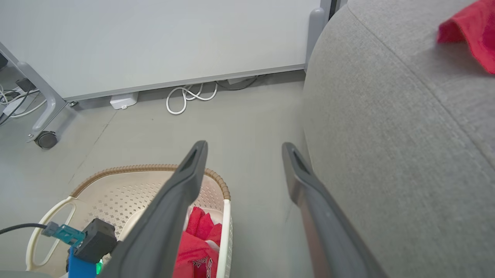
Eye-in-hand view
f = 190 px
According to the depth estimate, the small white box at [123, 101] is 29 inches from the camera.
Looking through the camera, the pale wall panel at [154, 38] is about 22 inches away.
